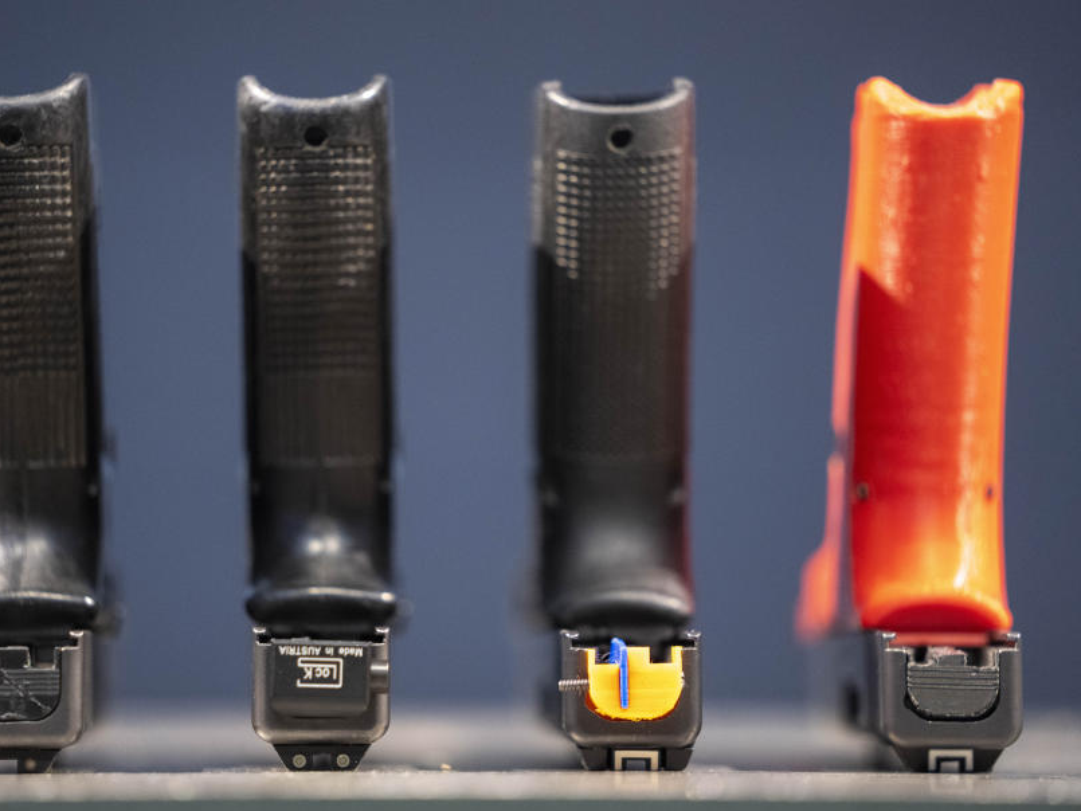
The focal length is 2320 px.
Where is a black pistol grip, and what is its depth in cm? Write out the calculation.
Location: (316, 359)
Edge pixels: (312, 101), (324, 633)
Apparent size = sqrt((324 - 312)^2 + (633 - 101)^2) = 532 px
Physical size ≈ 10.1 cm
Depth = focal length * physical size / apparent size = 2320 * 10.1 / 532 = 44.0 cm
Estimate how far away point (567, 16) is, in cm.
53.5
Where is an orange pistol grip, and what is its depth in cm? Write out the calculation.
Location: (923, 368)
Edge pixels: (903, 630), (939, 106)
Apparent size = sqrt((939 - 903)^2 + (630 - 106)^2) = 525 px
Physical size ≈ 10.0 cm
Depth = focal length * physical size / apparent size = 2320 * 10.0 / 525 = 44.2 cm
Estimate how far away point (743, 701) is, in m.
0.54
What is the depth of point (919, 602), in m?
0.43
